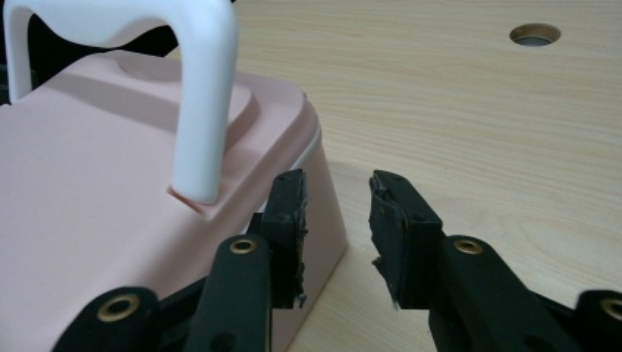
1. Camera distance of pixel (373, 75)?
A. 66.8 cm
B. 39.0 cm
B.
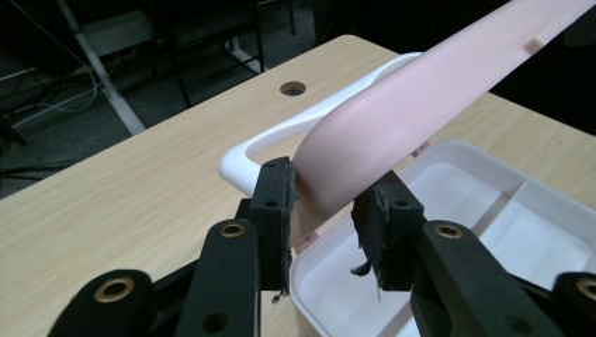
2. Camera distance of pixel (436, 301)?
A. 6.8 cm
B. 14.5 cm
A.
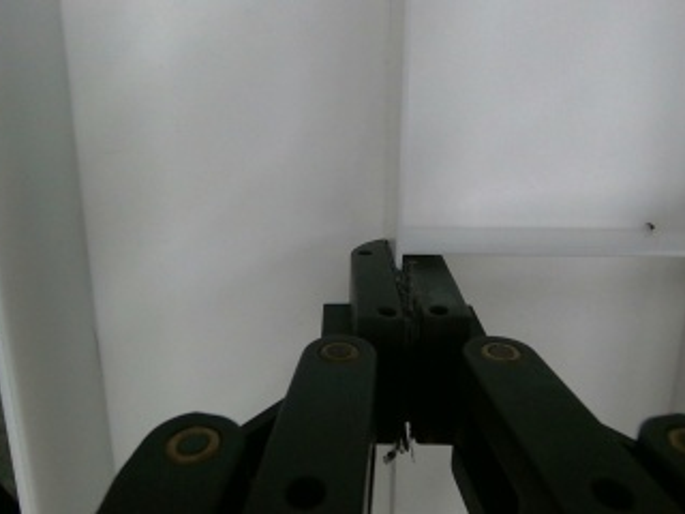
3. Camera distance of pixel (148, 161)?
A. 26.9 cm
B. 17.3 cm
B.
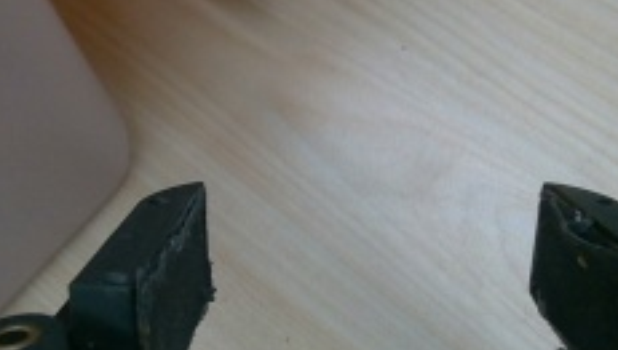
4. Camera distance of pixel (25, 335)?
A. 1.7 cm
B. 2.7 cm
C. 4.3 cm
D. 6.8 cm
D.
